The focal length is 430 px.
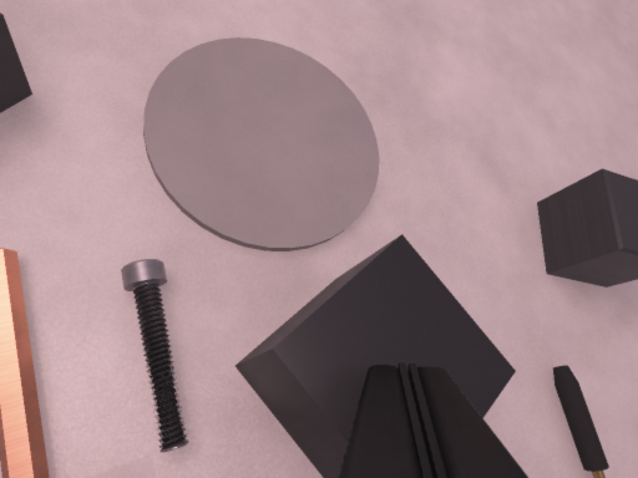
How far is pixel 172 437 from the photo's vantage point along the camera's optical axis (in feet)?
0.388

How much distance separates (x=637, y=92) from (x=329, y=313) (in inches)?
11.67

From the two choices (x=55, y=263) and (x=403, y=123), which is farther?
(x=403, y=123)

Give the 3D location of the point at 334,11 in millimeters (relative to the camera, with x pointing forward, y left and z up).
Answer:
(210, -8, 110)

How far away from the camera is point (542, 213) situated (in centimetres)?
20.8

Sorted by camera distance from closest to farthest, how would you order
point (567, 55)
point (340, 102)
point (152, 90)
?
1. point (152, 90)
2. point (340, 102)
3. point (567, 55)

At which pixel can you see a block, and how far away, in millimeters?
(364, 335), 105 millimeters

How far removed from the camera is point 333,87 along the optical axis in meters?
0.188

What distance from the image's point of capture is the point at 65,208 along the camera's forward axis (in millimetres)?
137

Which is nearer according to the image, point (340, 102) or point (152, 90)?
point (152, 90)

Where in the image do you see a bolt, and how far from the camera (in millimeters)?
(156,346), 125 millimeters

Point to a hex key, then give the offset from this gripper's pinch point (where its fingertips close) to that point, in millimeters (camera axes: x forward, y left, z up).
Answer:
[18, 382], offset (15, 96, -6)

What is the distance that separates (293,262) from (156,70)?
0.090 metres

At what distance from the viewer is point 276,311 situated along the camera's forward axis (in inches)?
5.88

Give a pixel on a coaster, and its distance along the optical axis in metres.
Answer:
[261, 145], 0.165 metres

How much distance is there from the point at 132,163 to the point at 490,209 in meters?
0.154

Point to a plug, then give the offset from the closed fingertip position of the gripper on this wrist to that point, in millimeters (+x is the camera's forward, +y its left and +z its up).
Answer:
[580, 422], offset (74, -83, -41)

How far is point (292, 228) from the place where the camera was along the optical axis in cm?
15.8

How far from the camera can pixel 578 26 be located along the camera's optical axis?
0.287m

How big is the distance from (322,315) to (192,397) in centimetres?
5.7

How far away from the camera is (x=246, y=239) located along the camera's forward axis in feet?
0.493

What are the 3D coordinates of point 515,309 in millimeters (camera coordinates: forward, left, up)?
(187, -84, -30)
